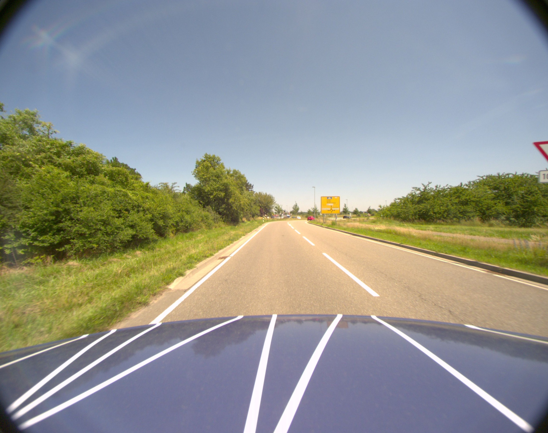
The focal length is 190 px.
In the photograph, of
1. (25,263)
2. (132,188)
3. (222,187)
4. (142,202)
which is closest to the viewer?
(25,263)

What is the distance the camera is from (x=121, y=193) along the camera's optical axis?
320 inches

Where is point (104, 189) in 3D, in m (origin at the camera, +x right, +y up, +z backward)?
(-7.34, 1.25, -8.29)

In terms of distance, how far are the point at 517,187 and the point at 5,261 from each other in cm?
5267

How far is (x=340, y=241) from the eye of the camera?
12208 millimetres

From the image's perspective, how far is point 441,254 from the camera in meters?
7.64

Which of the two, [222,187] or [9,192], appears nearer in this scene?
[9,192]

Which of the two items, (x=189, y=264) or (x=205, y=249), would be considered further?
(x=205, y=249)

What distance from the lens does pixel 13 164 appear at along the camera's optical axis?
23.1 ft

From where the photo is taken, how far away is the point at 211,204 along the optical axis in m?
26.6

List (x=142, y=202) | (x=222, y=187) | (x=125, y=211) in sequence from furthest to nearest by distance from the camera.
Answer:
(x=222, y=187), (x=142, y=202), (x=125, y=211)

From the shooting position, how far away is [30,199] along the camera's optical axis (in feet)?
19.9

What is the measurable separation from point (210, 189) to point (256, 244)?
679 inches

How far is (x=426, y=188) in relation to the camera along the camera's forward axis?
112 ft

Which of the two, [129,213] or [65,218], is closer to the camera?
[65,218]

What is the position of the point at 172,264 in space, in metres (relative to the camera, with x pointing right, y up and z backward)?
(-3.46, -1.54, -6.48)

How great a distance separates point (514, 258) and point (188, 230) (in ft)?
56.5

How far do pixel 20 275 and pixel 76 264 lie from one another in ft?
4.38

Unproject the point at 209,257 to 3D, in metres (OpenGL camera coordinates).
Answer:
(-2.40, -1.43, -7.04)

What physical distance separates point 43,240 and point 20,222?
0.68m

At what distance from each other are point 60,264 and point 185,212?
888 cm

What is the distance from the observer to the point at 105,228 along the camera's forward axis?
23.2ft

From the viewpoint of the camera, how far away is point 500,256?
21.7 ft
